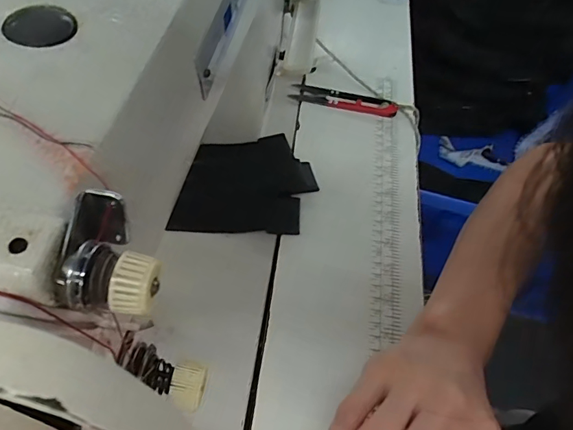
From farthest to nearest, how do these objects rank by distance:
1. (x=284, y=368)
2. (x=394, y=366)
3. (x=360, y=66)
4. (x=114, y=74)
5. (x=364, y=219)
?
(x=360, y=66)
(x=364, y=219)
(x=284, y=368)
(x=394, y=366)
(x=114, y=74)

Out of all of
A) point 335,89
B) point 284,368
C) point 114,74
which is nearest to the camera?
point 114,74

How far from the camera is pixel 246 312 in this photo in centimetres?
32.2

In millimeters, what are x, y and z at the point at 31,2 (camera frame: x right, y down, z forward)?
(-81, -67, 143)

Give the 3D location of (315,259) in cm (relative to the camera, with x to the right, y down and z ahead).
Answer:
(2.3, 3.4, 35.3)

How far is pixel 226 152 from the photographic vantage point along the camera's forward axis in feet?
1.292

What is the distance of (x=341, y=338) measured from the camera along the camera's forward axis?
322 millimetres

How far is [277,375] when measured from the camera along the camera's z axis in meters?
0.304

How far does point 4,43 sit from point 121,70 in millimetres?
34

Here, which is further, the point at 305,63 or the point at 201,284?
the point at 305,63

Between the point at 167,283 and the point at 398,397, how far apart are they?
0.574ft

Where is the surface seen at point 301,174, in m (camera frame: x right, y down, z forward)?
(0.012, -0.034, 0.390)

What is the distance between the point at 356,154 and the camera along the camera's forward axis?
421 mm

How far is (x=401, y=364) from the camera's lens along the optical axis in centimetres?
24.4

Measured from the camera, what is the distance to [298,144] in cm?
42.0

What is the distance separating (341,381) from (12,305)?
24.6cm

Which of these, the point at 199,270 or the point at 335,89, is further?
the point at 335,89

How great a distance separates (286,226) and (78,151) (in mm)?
245

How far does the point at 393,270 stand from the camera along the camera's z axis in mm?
355

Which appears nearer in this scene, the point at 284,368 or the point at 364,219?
the point at 284,368

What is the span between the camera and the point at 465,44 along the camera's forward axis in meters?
0.667

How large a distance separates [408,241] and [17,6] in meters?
0.307

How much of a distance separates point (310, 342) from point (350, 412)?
8.9cm
